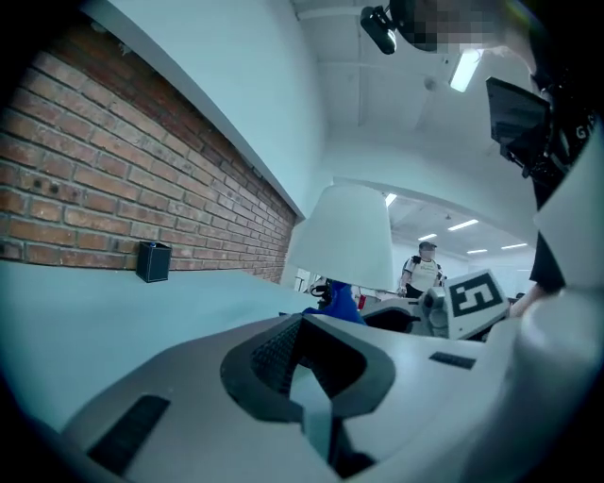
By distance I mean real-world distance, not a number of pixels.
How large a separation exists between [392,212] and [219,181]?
532.3cm

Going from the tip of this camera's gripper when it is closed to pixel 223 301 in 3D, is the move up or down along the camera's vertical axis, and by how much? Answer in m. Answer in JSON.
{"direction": "down", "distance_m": 0.148}

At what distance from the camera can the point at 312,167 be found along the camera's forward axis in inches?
64.64

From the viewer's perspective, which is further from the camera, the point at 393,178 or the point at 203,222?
the point at 393,178

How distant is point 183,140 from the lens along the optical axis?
1.342 ft

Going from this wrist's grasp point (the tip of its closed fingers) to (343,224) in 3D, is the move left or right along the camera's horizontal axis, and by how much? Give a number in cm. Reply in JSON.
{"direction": "right", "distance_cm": 6.2}

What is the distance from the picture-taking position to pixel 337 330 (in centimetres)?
7.8

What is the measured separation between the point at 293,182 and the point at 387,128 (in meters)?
2.053

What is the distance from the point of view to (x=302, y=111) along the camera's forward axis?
1013mm

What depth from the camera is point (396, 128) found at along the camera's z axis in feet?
5.542

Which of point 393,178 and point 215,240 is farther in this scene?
point 393,178

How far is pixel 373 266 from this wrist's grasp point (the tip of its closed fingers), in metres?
0.140

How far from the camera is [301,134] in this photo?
3.686 ft

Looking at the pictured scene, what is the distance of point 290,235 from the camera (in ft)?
5.904

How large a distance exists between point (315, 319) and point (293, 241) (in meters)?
1.738

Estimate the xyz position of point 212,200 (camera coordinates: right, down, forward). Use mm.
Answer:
(-449, -220, 652)

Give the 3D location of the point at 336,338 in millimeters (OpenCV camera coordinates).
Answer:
(20, 53, 69)

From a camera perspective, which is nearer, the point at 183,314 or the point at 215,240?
the point at 183,314

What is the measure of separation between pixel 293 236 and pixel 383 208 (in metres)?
1.623

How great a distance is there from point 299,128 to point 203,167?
94.2cm

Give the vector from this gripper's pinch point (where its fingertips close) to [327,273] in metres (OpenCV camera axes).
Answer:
(0.032, -0.010, 0.093)

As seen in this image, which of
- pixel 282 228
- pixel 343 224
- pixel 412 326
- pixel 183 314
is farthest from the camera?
pixel 282 228

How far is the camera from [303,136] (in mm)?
1175

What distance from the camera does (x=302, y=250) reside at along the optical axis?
24.4cm

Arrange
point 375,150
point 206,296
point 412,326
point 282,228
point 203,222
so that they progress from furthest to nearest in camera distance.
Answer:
point 375,150 > point 282,228 > point 203,222 > point 206,296 > point 412,326

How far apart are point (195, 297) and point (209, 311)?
0.096 metres

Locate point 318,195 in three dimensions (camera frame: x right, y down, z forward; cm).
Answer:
(24.3, -63.1, 183.0)
